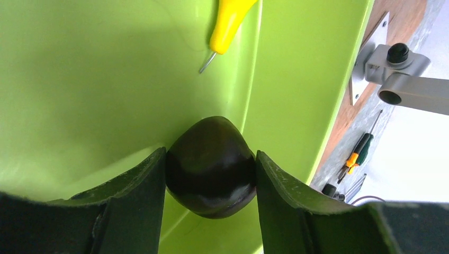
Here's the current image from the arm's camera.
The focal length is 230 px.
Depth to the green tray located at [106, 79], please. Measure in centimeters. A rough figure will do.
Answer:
12 centimeters
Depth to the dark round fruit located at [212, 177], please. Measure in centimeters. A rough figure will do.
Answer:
13 centimeters
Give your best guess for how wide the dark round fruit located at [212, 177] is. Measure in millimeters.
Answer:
53 millimeters
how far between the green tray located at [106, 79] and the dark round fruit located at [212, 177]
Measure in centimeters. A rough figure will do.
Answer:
8 centimeters
